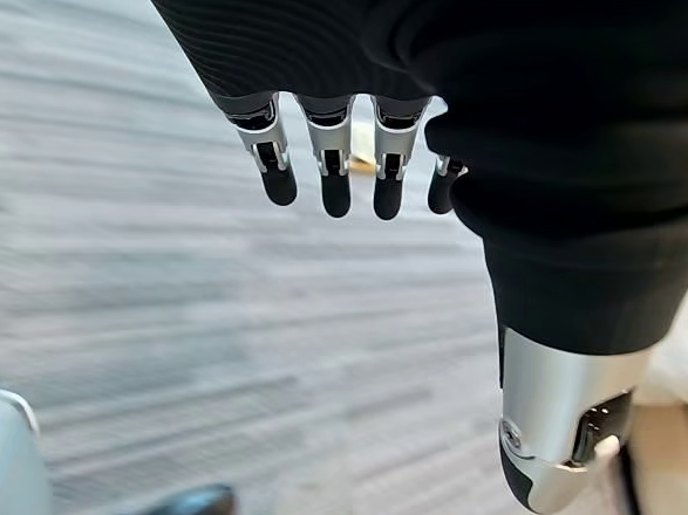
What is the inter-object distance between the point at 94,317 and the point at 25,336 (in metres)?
0.077

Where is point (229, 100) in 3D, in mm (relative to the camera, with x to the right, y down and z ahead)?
(-32, -44, 109)

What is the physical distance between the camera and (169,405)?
21.20 inches

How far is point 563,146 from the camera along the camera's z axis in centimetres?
4.5

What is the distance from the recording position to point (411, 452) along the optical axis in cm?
70.6

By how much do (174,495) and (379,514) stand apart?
0.360 meters

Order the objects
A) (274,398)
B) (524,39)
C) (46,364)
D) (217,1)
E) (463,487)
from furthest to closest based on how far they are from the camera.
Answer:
1. (463,487)
2. (274,398)
3. (46,364)
4. (217,1)
5. (524,39)

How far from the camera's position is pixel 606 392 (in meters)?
0.057

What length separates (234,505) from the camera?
54.3cm

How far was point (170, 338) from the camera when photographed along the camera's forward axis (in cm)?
56.3

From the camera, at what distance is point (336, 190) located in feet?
0.600

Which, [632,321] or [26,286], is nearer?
[632,321]

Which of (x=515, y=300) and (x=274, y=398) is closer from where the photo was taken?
(x=515, y=300)

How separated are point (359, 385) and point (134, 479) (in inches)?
14.83

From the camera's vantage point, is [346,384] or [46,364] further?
[346,384]

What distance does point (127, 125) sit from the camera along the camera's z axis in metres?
0.619

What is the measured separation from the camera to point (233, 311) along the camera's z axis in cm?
61.7

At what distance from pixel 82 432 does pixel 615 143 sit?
63.3cm

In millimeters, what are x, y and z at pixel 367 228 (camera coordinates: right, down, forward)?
(52, -61, 795)

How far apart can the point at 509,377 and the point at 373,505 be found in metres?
0.719

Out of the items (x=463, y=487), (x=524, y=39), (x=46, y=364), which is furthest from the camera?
(x=463, y=487)

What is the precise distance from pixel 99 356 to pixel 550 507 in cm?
59.2

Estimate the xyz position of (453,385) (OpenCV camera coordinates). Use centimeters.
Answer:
(24.7, 29.1, 79.7)
